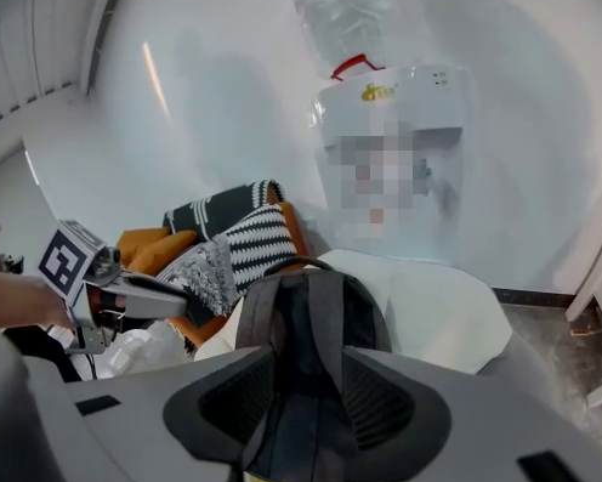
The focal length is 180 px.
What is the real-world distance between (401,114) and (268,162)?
650 mm

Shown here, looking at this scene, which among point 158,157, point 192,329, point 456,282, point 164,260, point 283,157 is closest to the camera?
point 456,282

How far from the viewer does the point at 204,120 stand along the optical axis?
0.83 meters

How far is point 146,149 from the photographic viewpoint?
1.25 meters

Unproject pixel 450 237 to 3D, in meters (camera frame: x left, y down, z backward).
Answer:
(-0.309, -0.013, -0.316)

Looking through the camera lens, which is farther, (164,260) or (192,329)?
(164,260)

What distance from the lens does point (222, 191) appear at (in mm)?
1060

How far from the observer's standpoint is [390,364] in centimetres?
7.1

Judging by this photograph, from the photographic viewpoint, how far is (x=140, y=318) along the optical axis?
0.17 meters

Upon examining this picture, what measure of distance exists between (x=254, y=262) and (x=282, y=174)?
1.385 ft

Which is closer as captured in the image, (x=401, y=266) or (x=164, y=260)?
(x=401, y=266)

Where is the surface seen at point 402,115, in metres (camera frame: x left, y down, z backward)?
(-0.159, -0.203, -0.243)

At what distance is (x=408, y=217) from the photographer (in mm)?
356

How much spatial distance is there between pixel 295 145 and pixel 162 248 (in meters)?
1.13

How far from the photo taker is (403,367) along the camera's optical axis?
0.218 feet

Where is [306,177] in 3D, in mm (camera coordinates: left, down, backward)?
(-22, -266, -754)

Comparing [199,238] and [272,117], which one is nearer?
[272,117]

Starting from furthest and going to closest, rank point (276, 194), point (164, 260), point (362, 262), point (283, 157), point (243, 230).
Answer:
1. point (164, 260)
2. point (276, 194)
3. point (283, 157)
4. point (243, 230)
5. point (362, 262)

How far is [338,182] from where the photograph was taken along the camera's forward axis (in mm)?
377

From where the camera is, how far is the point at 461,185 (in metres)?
0.26

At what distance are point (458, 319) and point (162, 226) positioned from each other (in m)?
2.48

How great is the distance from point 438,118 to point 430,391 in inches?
13.48

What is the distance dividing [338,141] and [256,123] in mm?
566
